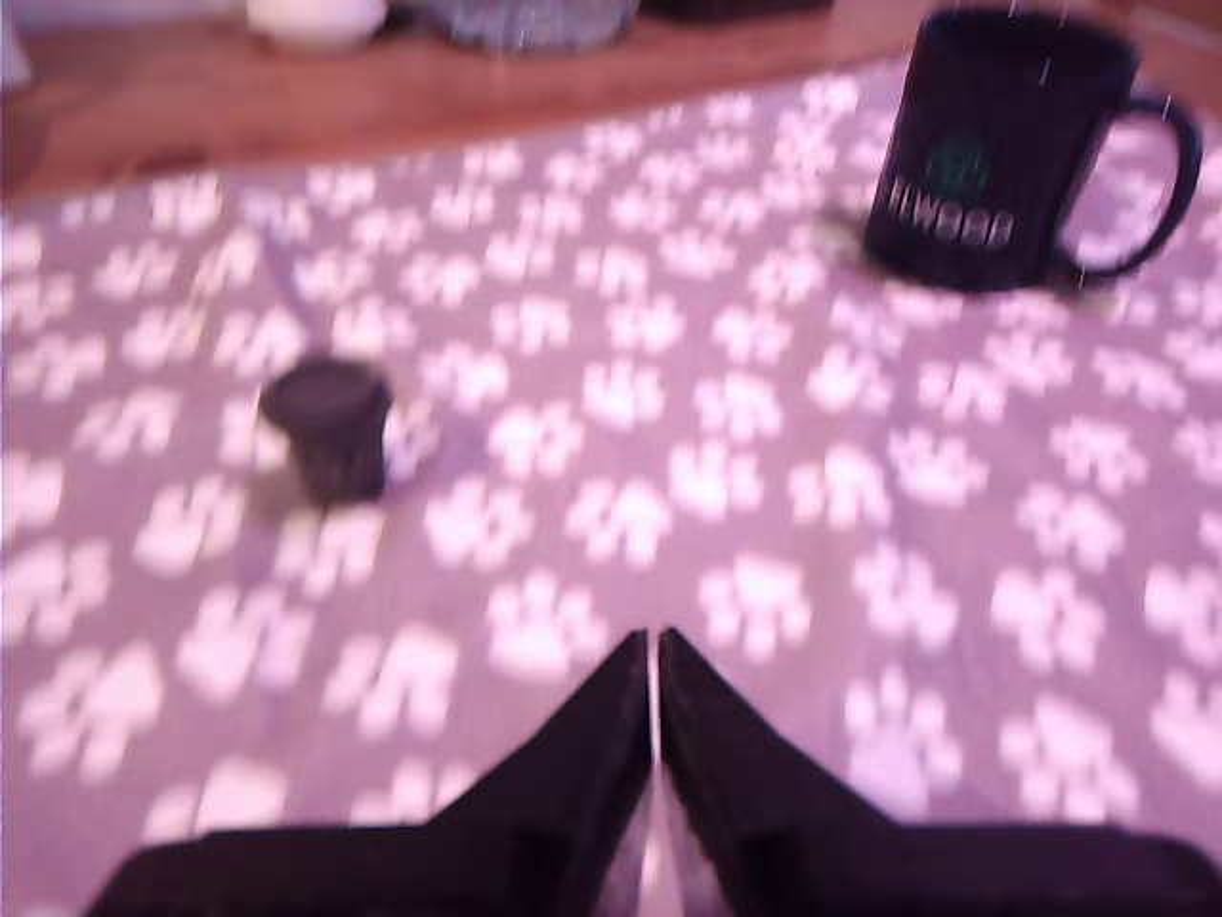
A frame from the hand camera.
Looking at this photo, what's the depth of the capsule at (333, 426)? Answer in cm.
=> 23.2 centimeters.
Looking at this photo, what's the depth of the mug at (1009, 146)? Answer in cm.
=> 32.3 centimeters.
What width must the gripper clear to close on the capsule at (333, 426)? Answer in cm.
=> 3.1 centimeters.
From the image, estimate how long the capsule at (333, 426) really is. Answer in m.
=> 0.045 meters.
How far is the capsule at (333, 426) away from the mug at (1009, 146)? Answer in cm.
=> 26.2 centimeters.
